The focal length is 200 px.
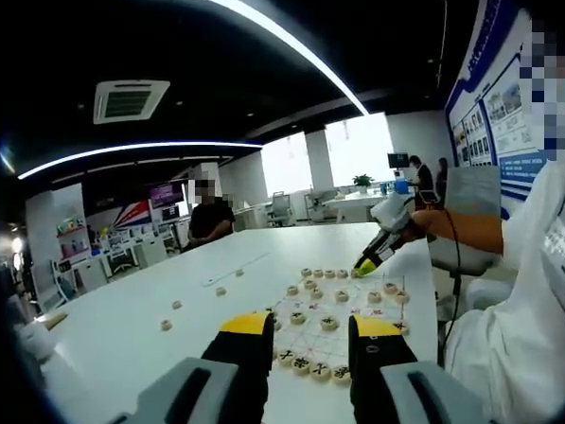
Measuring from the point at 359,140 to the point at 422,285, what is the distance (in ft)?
15.603

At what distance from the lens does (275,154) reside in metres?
5.835

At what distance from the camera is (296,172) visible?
18.104 ft

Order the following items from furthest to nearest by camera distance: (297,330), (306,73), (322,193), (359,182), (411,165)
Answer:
(322,193)
(411,165)
(359,182)
(306,73)
(297,330)

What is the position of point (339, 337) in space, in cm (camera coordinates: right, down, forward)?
(8.1, 18.6, 24.7)

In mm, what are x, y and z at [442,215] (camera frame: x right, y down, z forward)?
(376, 1, 364)

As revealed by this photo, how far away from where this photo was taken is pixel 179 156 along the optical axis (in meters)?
5.134

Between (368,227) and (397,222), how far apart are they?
50.1 centimetres

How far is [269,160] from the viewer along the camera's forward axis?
5.990 m

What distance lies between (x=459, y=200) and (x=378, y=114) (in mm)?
3977

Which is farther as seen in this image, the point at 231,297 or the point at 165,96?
the point at 165,96

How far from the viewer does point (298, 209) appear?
5.330 m

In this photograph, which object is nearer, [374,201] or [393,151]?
[374,201]

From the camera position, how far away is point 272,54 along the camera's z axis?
2.013 metres

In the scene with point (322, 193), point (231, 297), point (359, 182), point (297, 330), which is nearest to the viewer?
point (297, 330)

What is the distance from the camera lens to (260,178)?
618.7 cm

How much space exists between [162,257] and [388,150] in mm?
5052

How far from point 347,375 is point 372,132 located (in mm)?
4982

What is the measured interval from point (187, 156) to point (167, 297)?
19.127 feet

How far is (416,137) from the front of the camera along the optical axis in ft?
11.840

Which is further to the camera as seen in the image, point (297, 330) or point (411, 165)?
point (411, 165)

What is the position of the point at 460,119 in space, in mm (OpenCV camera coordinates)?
(3090, -1769, 2222)

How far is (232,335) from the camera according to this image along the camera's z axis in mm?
76
